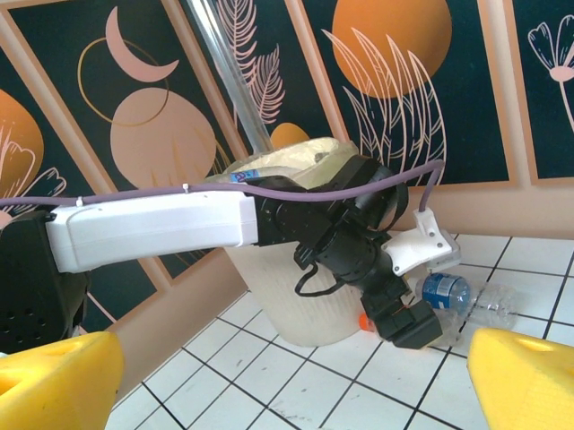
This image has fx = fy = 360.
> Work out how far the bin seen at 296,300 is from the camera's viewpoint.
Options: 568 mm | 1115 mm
568 mm
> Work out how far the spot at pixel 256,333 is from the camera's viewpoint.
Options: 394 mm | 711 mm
711 mm
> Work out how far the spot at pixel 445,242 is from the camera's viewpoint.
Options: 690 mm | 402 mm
402 mm
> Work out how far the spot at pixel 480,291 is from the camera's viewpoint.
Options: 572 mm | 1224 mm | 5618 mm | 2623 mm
572 mm
